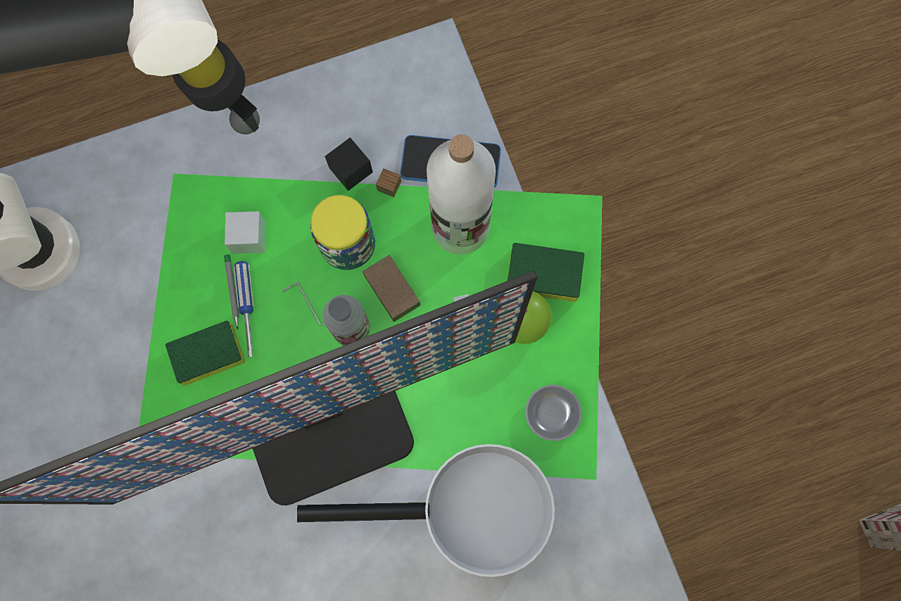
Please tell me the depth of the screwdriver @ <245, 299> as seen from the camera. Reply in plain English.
The camera sees the screwdriver @ <245, 299> at a depth of 131 cm.
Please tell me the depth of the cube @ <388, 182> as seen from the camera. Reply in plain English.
The camera sees the cube @ <388, 182> at a depth of 134 cm.
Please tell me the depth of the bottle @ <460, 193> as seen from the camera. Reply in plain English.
The camera sees the bottle @ <460, 193> at a depth of 110 cm.
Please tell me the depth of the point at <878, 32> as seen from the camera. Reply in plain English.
The camera sees the point at <878, 32> at a depth of 234 cm.
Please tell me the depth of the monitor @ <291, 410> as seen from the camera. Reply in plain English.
The camera sees the monitor @ <291, 410> at a depth of 102 cm.
